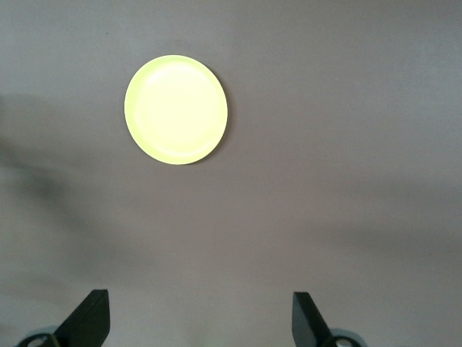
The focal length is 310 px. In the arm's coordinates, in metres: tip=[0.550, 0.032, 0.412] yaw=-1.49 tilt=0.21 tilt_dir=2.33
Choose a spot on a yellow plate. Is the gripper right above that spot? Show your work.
Yellow plate: pixel (175, 101)
Going straight down, the gripper lands at: (254, 162)
Gap right in the image ≈ -0.140 m
Gap up in the image ≈ 0.108 m
Image right, in the arm's axes = (cos(yaw), sin(yaw)) = (cos(-1.49), sin(-1.49)) = (0.081, -0.997)
Image up, in the arm's axes = (-sin(yaw), cos(yaw)) = (0.997, 0.081)
Move = gap right · image right + gap up · image up = -0.140 · (0.081, -0.997) + 0.108 · (0.997, 0.081) = (0.096, 0.148) m
Target = tip + move = (0.550, 0.032) + (0.096, 0.148) = (0.646, 0.180) m
Length of the move = √(0.096² + 0.148²) = 0.176 m
Lined up (within 0.02 m)? 0.176 ≥ 0.02, so no
